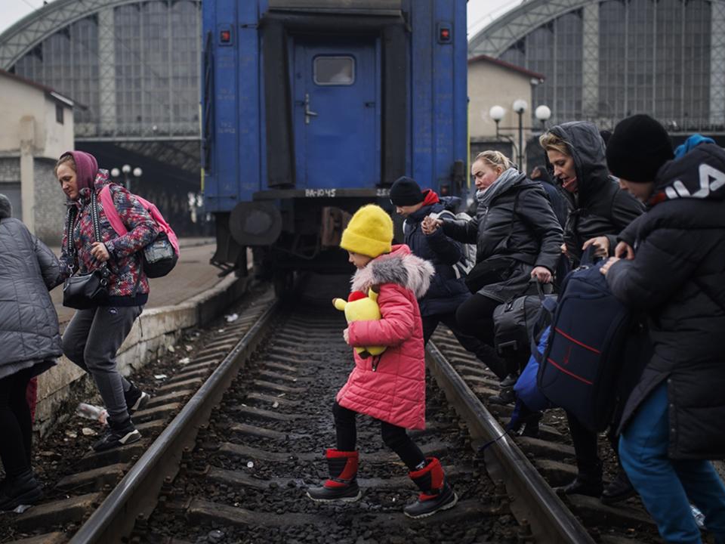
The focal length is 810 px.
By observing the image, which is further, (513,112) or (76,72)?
(76,72)

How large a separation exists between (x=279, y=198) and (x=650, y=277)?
6.81 m

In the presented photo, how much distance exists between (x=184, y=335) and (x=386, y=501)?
5483 mm

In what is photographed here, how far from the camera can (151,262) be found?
4614mm

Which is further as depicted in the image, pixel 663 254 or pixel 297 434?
pixel 297 434

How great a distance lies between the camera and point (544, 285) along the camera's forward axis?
4.57 meters

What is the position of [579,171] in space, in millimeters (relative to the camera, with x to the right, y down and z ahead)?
(968, -447, 3660)

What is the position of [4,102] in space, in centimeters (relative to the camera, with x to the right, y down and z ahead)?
(-1490, -707, 3328)

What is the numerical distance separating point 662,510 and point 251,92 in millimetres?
7421

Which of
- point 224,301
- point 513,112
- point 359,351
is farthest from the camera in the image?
point 513,112

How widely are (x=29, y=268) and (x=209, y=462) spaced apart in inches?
55.3

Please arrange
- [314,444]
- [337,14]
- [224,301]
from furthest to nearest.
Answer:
[224,301], [337,14], [314,444]

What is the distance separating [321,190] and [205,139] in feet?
4.99

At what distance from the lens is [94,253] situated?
433 centimetres

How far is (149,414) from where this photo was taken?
5.32m

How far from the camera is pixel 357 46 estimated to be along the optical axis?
9.20m

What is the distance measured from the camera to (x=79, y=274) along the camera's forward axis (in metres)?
4.48

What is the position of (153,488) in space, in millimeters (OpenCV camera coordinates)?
(-985, 1021, 3792)

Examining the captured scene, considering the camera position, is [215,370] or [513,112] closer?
[215,370]

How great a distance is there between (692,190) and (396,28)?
6.81 m

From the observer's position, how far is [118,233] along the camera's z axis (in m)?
4.56

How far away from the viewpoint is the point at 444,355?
7.25 meters

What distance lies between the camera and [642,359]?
2.80 meters
